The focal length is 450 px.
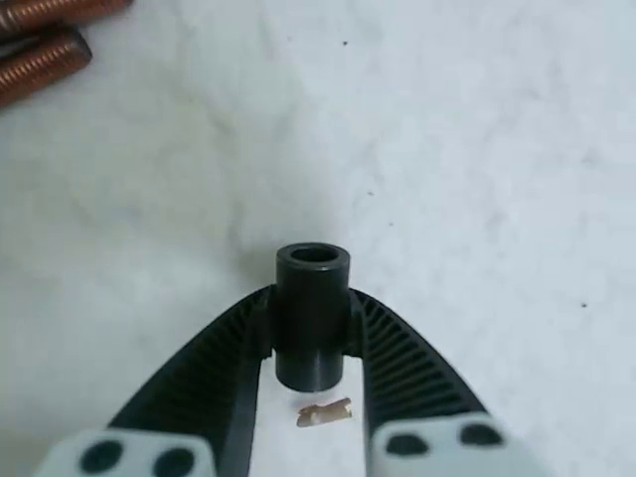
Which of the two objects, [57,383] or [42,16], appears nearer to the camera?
[42,16]

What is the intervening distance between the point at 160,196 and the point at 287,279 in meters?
0.050

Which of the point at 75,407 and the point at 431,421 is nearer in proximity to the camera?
the point at 431,421

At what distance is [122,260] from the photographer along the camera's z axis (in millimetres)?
140

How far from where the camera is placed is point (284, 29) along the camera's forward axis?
4.72 inches

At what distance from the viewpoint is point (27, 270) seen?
0.141 m

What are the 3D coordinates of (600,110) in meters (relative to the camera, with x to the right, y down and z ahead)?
(0.077, -0.036, 0.126)

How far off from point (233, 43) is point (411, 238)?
0.076 m

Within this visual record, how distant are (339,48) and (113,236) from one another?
0.087 m

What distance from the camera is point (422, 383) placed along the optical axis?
0.301ft

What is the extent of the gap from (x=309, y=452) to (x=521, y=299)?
0.091 m

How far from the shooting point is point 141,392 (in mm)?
90

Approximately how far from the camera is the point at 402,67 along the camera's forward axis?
4.83 inches

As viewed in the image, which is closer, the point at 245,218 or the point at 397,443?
the point at 397,443

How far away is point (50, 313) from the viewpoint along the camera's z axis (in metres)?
0.146

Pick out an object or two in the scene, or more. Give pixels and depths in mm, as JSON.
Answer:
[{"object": "upright black sleeve", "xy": [311, 317], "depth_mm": 115}, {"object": "bolts", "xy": [46, 65], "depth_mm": 116}]

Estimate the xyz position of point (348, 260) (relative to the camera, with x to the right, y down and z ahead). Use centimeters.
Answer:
(0.5, 0.6, 11.6)

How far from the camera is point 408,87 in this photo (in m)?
0.124
